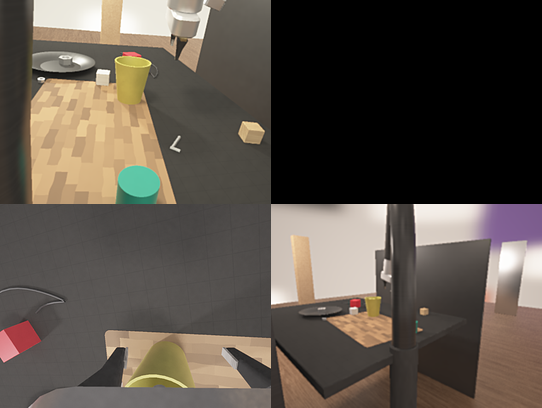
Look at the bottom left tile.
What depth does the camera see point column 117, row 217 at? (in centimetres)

Close to 22.4 cm.

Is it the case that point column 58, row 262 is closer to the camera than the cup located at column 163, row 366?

No.

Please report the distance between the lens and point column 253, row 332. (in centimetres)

21.6 cm.

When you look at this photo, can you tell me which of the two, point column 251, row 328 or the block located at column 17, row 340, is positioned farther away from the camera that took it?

The block located at column 17, row 340.

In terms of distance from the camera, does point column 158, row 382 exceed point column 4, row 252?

No.

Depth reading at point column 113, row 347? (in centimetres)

I'd estimate 27.7 cm.

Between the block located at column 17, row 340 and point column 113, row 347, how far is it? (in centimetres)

That's roughly 16.4 cm.

